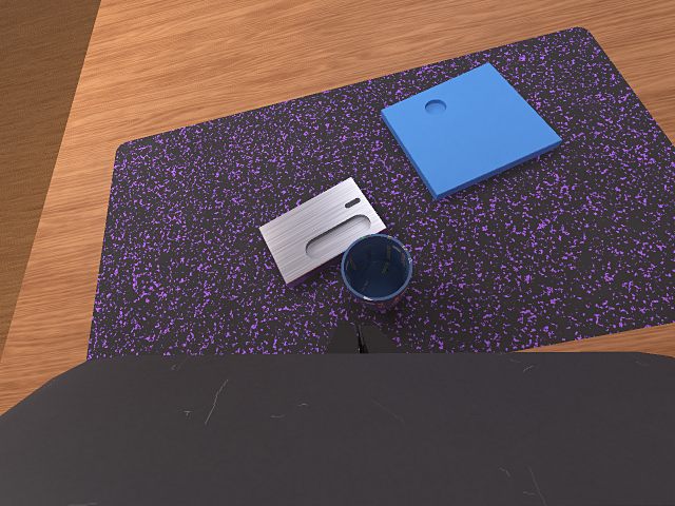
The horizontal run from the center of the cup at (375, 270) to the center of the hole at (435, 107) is 7 inches.
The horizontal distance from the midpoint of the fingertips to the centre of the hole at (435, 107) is 9 inches.
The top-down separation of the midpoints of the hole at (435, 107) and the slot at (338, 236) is 6 inches.
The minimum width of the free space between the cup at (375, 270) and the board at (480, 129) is 3 inches.
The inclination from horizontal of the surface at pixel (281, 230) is 0°.
